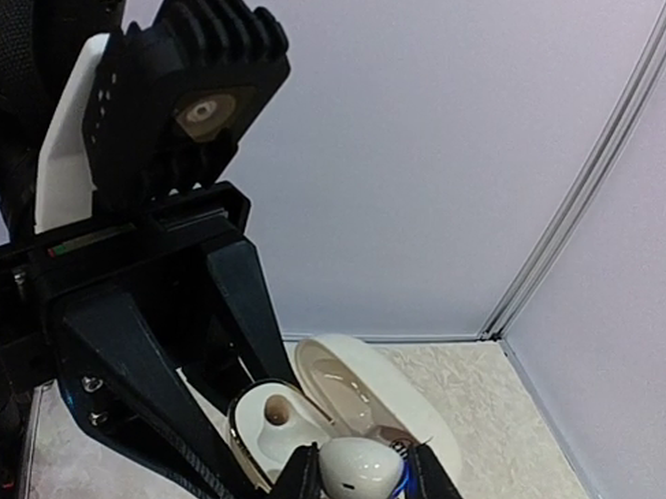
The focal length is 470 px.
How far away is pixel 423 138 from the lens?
0.55m

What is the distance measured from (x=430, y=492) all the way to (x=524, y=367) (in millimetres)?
768

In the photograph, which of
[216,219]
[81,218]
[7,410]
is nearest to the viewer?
[81,218]

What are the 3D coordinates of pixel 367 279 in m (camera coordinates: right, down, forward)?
(0.049, 0.043, 0.673)

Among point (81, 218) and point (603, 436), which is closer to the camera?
point (81, 218)

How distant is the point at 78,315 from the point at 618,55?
703 mm

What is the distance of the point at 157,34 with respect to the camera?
76 mm

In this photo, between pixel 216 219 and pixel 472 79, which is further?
pixel 472 79

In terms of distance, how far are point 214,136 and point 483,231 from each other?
62.5 cm

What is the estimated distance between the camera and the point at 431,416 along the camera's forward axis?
0.329 ft

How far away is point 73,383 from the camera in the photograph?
12.2 centimetres

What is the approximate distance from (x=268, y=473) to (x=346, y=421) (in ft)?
0.08

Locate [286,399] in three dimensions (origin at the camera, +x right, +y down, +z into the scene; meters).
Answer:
(-0.012, 0.037, 0.110)

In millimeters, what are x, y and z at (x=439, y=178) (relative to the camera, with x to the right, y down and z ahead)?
(139, -93, 595)

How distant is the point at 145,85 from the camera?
3.01 inches

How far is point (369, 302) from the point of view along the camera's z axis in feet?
2.31

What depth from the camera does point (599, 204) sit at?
0.64 m

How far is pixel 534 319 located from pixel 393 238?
1.047 feet

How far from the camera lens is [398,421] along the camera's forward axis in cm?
9.8

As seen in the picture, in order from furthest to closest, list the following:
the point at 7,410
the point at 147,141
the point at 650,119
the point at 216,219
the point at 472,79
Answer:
the point at 650,119, the point at 472,79, the point at 7,410, the point at 216,219, the point at 147,141

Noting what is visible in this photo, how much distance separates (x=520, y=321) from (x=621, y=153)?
0.34 m

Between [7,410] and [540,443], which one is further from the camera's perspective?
[540,443]

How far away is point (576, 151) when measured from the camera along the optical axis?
2.058 ft
